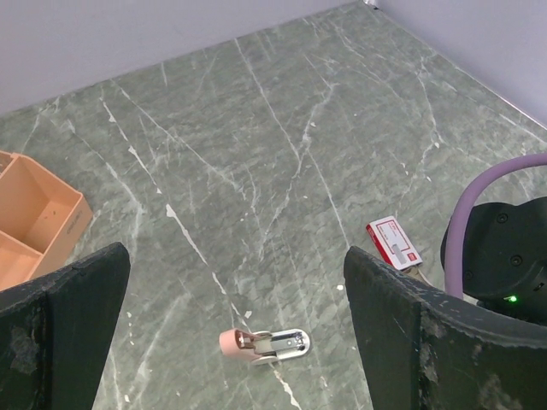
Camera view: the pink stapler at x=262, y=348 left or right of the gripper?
Right

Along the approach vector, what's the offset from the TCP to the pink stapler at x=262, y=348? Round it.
Roughly 4 cm

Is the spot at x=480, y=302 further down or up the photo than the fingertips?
Down

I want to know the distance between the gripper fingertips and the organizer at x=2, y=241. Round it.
Roughly 34 cm

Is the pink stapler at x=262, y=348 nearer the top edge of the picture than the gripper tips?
No

